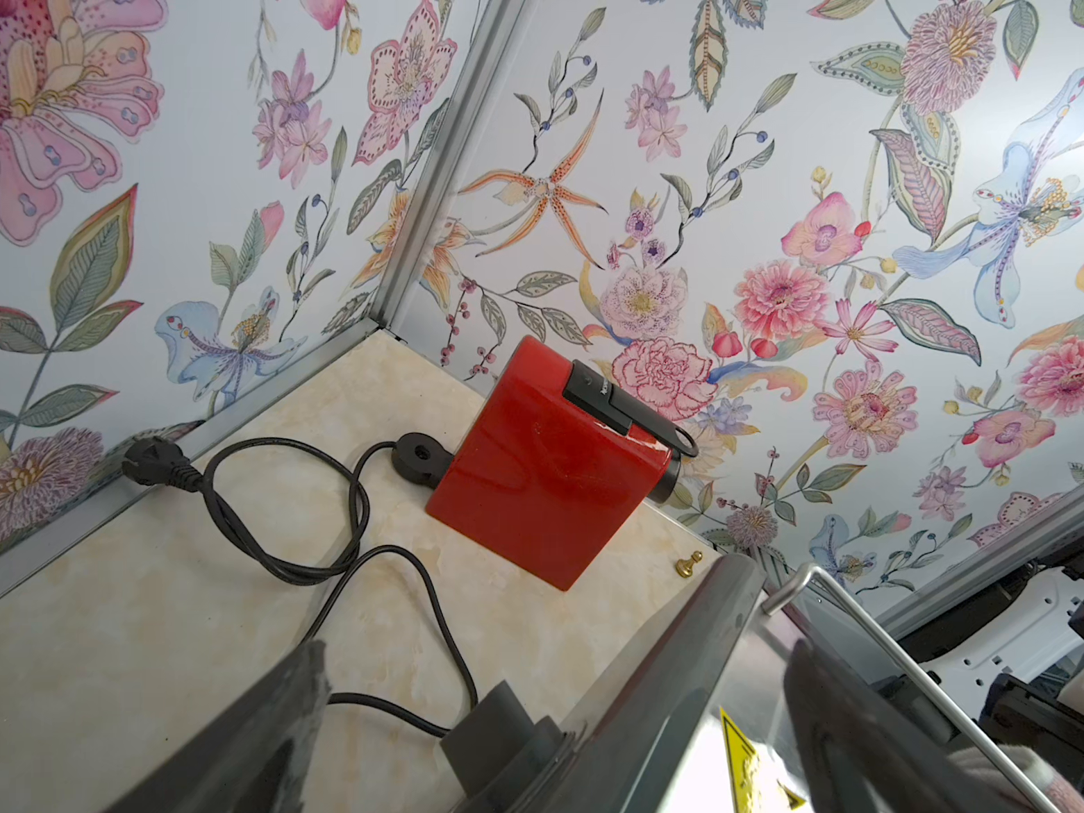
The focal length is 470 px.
Measure the width of the red coffee machine from the image. Round it. Write numbers in words. eighteen centimetres
